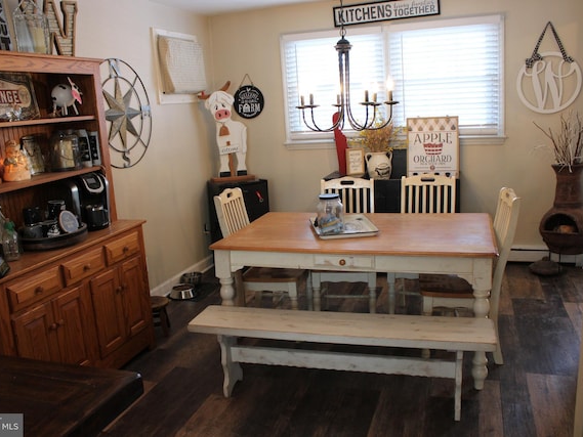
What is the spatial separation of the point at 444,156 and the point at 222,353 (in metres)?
2.81

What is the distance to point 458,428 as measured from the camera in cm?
262

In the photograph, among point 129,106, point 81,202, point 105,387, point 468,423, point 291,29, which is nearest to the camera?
point 105,387

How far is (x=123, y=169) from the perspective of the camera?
163 inches

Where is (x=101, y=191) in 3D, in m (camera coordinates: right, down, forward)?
(-1.13, -0.16, 3.30)

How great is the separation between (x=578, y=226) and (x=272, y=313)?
2768 millimetres

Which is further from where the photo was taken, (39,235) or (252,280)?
(252,280)

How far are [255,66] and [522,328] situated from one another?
10.9ft

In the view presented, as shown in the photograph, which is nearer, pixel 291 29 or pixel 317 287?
pixel 317 287

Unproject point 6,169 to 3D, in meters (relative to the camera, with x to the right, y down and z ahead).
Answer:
(-1.47, -0.25, 2.84)

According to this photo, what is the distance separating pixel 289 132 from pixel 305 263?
2.61 m

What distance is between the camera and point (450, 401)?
2.86 meters

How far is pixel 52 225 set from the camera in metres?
2.96

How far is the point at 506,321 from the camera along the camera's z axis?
3.77m

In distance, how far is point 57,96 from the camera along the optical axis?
3.17m

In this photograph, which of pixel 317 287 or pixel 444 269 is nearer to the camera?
pixel 444 269

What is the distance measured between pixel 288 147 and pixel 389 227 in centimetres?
230

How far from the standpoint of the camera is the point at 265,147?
5.49 meters

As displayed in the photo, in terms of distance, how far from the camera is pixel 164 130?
184 inches

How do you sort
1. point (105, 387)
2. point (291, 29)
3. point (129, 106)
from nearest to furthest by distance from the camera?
1. point (105, 387)
2. point (129, 106)
3. point (291, 29)

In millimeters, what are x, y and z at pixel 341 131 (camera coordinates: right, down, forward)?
(462, -802, 5148)

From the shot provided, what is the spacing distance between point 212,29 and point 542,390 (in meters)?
4.23

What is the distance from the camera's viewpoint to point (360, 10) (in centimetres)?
491
